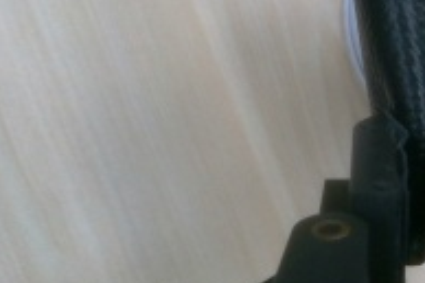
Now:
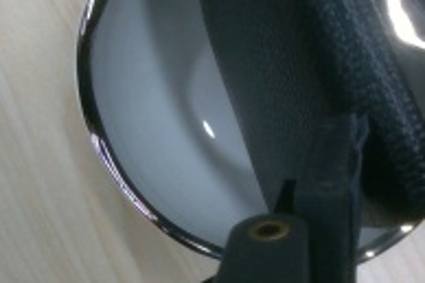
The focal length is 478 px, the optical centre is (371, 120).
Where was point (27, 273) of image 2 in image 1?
[289, 156]
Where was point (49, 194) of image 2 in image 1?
[306, 101]
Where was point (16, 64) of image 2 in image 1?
[293, 5]
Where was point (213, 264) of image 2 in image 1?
hidden
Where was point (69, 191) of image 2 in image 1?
[319, 101]
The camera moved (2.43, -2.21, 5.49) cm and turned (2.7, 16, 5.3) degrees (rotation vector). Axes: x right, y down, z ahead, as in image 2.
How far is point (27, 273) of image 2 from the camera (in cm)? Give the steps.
Match in image 1: (289, 156)
Lens distortion: too large to triangulate
Estimated depth ≈ 19.5 cm
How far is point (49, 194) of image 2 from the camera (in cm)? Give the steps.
Match in image 1: (306, 101)
Lens distortion: small
Corrected for the turn = (306, 101) rotated by (-2.7, -16, -5.3) degrees = (160, 136)
Disparity in x = 160 − 49 = 111 px
Pixels from centre = 160 − 371 = -211 px
Depth = (focal length × move right − pixels from centre × move ahead) ÷ disparity = (478 × 2.43 − (-211) × 5.49) ÷ 111 = (1161.54 − (-1158.39)) ÷ 111 = 2319.93 ÷ 111 = 20.9 cm
